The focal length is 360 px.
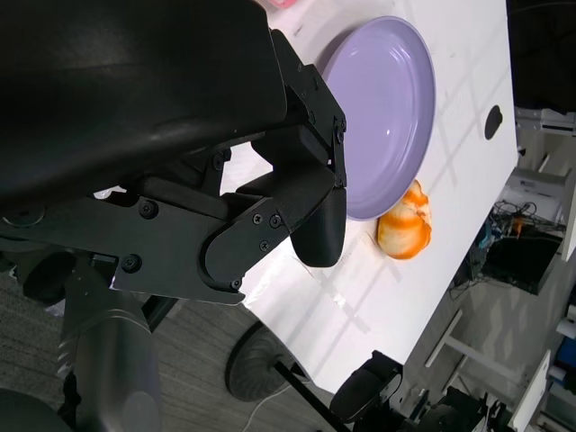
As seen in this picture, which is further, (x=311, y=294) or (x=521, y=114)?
(x=521, y=114)

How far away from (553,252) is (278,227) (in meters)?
3.125

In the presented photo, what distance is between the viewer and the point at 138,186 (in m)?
0.083

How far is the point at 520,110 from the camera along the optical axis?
1.011 meters

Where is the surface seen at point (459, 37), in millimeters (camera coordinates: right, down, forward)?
(223, -239, 473)

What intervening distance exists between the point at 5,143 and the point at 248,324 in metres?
1.405

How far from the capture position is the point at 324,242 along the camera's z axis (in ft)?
0.455

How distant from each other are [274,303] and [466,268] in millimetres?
1344

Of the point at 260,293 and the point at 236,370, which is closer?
the point at 260,293

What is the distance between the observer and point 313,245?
0.457 feet

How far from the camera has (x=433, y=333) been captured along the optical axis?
108.97 inches

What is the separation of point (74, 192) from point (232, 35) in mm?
46

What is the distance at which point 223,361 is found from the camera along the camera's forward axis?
1.355m

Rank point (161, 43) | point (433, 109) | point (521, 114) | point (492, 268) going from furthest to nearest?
point (492, 268)
point (521, 114)
point (433, 109)
point (161, 43)

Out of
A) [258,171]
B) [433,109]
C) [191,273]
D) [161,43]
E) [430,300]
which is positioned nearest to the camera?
[161,43]

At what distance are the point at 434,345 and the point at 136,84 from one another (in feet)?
10.571

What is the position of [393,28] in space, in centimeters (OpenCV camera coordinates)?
(10.1, -18.9, 35.6)

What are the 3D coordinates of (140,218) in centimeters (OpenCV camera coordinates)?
(-3.5, 0.1, 8.2)

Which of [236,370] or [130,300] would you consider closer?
[130,300]

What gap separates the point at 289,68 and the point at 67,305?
0.541m

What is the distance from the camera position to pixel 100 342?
0.423 meters

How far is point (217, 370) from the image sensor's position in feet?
4.426

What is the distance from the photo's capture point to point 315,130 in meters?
0.127
